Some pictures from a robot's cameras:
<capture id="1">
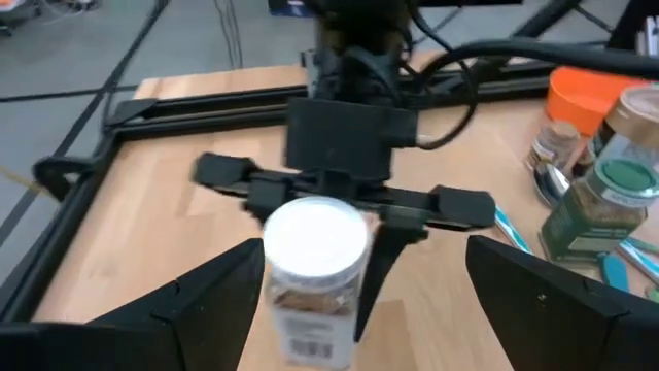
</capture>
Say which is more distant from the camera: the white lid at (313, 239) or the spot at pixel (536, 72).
The spot at pixel (536, 72), it's more distant.
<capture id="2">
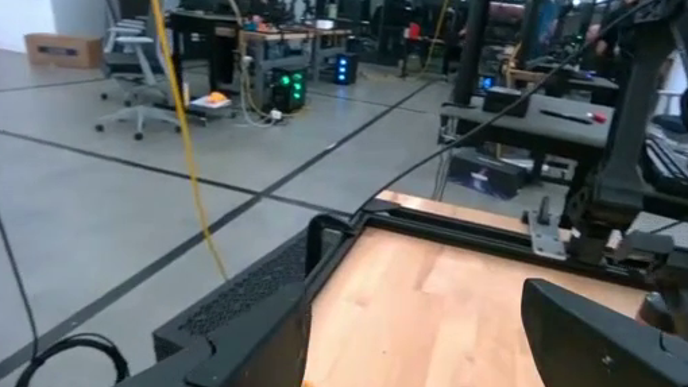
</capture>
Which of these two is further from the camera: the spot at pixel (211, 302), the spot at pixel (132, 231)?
The spot at pixel (132, 231) sits farther back.
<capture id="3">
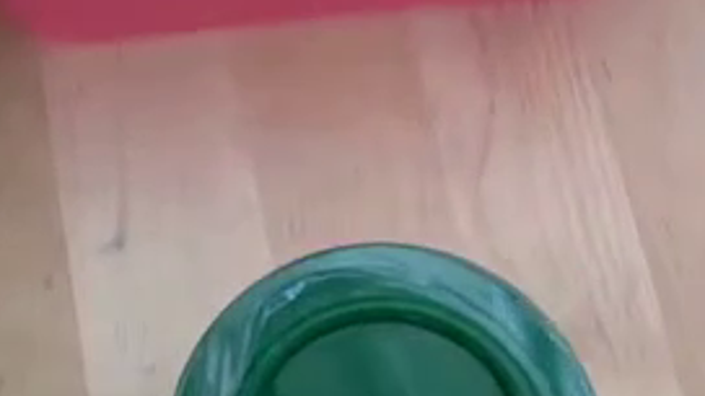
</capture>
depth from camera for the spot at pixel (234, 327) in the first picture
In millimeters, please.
The camera is 83 mm from the spot at pixel (234, 327) in the first picture.
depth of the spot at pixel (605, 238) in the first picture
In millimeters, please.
Roughly 272 mm.
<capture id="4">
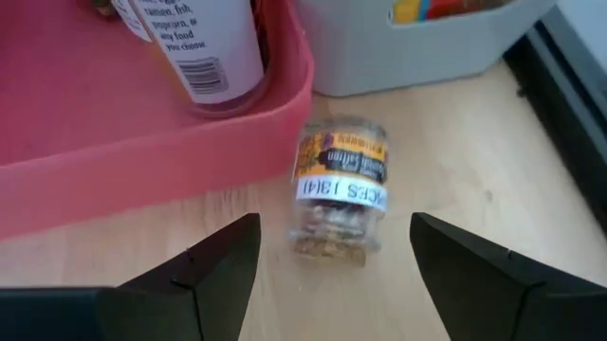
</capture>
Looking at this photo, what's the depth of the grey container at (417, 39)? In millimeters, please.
It's 143 mm away.
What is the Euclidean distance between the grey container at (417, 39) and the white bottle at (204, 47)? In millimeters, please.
97 mm
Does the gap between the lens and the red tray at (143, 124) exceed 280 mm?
no
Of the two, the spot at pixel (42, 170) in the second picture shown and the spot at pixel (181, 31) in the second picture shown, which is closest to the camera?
The spot at pixel (42, 170) in the second picture shown is closer to the camera.
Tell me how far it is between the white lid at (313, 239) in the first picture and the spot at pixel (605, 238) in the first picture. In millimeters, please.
272 mm
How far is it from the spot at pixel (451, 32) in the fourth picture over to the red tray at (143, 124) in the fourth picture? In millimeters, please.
roughly 164 mm
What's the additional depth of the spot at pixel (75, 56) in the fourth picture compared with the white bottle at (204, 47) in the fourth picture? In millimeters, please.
By about 59 mm.
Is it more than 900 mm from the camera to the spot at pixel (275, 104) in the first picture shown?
no
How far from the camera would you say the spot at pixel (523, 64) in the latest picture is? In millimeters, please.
174 mm or so.
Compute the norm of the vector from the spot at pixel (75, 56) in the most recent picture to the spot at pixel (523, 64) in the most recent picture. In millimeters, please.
About 266 mm, straight-line.
